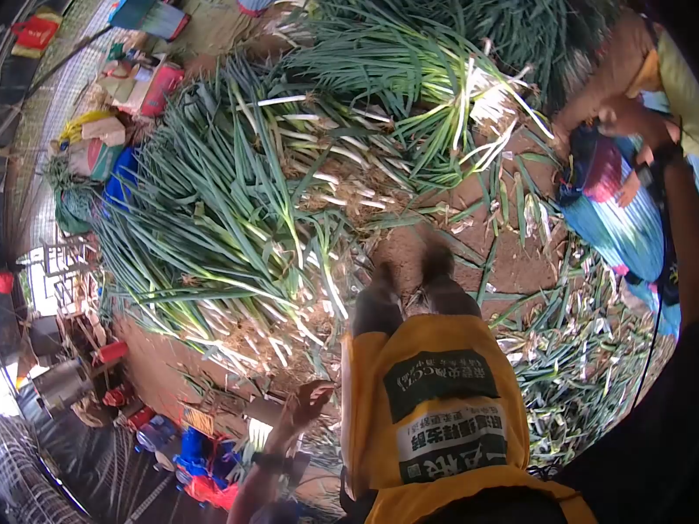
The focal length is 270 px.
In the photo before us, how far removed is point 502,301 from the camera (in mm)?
1128

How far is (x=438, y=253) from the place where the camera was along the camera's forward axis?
46.16 inches

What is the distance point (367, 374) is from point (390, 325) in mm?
183

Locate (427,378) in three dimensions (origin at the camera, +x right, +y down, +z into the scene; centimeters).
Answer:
(14.5, 21.1, 44.5)

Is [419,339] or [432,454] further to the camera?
[419,339]

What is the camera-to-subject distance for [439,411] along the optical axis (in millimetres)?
365

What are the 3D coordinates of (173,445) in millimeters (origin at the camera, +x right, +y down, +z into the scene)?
(-1550, 1680, 1613)

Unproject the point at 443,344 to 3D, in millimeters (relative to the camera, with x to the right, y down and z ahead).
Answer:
(210, 179, 548)

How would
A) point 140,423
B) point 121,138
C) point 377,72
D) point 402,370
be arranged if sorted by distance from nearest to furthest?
point 402,370, point 377,72, point 121,138, point 140,423

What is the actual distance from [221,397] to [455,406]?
1.744 meters

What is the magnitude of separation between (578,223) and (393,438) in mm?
1172

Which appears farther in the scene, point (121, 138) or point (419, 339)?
point (121, 138)

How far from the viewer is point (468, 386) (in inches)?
16.19

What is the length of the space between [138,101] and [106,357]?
2186mm

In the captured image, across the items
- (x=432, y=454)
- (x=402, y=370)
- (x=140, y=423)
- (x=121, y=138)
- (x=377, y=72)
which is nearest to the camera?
(x=432, y=454)

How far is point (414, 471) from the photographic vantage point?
292mm

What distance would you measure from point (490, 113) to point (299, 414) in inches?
45.19

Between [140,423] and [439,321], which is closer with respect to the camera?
[439,321]

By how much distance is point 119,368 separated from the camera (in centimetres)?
171.5

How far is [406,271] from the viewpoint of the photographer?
1.208 m

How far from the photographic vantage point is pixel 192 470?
1.293 meters

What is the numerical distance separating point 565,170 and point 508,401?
115.2 cm

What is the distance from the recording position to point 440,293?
0.888m
